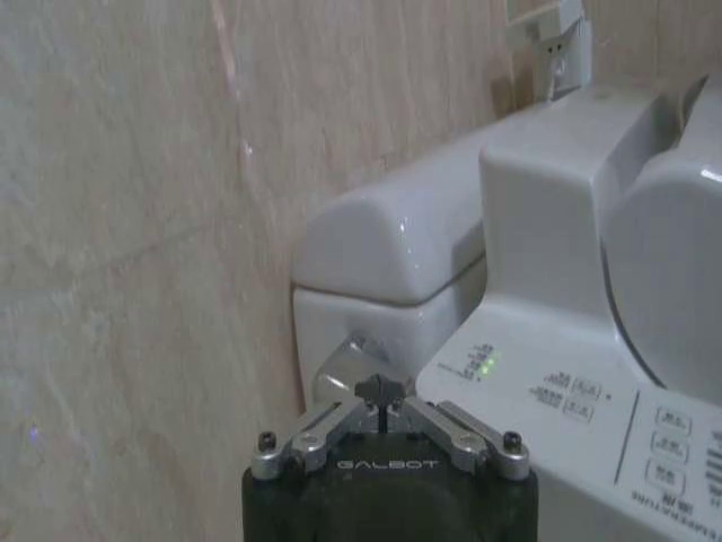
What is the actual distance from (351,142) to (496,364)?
29.3 centimetres

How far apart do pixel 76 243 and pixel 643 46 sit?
857mm

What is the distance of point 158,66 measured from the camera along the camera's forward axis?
0.289m

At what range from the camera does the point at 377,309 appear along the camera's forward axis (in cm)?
28.8

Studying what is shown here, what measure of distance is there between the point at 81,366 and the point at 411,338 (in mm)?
233

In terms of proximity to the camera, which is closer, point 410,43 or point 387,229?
point 387,229

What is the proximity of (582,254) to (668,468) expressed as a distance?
0.094 meters

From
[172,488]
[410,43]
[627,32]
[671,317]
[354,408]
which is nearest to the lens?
[354,408]

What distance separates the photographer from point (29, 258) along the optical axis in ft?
0.767

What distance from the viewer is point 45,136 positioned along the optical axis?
9.47 inches

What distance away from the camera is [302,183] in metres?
0.388

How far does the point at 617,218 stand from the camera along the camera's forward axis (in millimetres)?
198

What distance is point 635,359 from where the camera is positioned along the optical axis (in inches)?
8.35

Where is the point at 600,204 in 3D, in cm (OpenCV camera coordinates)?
(13.4, -3.1, 20.6)

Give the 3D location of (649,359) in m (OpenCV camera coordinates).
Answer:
(0.163, 0.035, 0.207)

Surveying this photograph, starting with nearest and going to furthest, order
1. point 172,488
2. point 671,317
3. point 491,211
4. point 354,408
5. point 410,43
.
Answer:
point 354,408 < point 671,317 < point 491,211 < point 172,488 < point 410,43

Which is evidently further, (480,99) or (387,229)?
(480,99)

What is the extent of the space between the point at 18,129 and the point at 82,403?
0.462 feet

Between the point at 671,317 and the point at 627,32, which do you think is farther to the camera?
the point at 627,32

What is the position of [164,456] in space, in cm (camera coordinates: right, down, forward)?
(-15.8, 10.5, 28.3)

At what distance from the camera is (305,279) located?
33.2cm

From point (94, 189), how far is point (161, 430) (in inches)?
5.68

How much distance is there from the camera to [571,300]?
22.5cm
